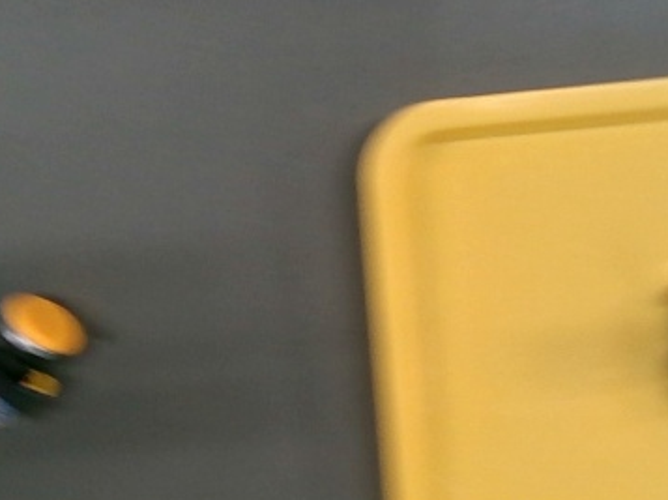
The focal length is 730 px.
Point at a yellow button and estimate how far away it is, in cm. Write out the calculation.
Position in the image: (40, 321)
Edges: (33, 344), (54, 302)
Size in the image = sqrt((54 - 33)^2 + (344 - 302)^2) = 47 px
Actual size ≈ 2.6 cm
Depth = focal length * actual size / size in the image = 730 * 2.6 / 47 = 40.4 cm
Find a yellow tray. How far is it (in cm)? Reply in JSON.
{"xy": [537, 220], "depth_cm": 39.7}
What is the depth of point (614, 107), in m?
0.359
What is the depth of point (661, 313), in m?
0.414
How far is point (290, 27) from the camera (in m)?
0.370
